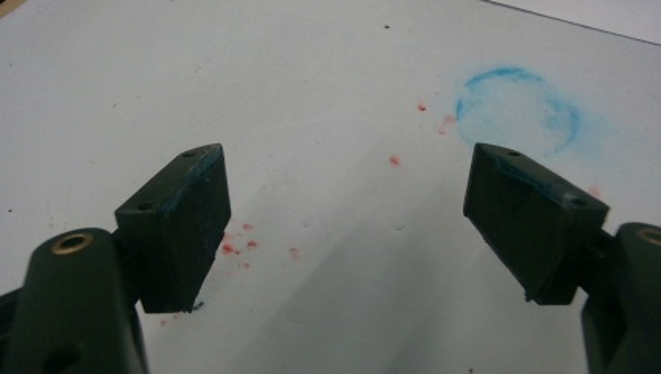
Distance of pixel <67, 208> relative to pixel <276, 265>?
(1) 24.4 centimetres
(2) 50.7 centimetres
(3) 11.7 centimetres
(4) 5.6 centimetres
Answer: 3
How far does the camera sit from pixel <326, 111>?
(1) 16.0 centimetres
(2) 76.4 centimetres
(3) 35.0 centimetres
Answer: 1
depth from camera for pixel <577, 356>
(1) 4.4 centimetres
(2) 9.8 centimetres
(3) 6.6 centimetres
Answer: 2
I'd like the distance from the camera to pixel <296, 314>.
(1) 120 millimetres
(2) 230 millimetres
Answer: 1
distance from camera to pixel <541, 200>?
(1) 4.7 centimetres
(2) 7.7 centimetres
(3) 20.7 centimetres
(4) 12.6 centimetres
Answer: 2
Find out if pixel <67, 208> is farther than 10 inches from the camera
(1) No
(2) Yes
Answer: 1
